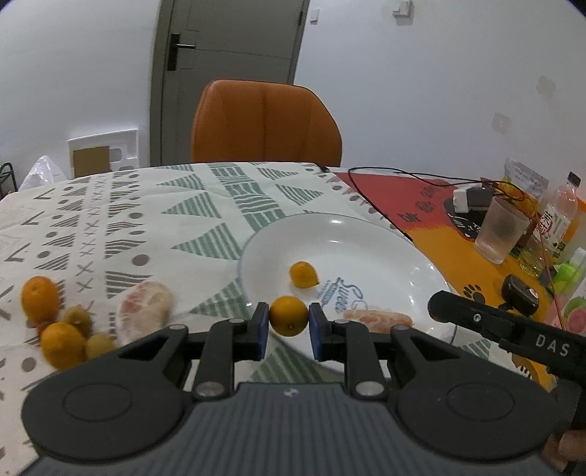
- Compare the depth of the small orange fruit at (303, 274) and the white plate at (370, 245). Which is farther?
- The white plate, it's more distant.
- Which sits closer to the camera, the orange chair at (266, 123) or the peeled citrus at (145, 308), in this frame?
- The closer one is the peeled citrus.
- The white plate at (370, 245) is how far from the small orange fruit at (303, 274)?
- Best guess: 10.0 cm.
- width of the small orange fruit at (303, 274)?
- Something like 2.5 cm.
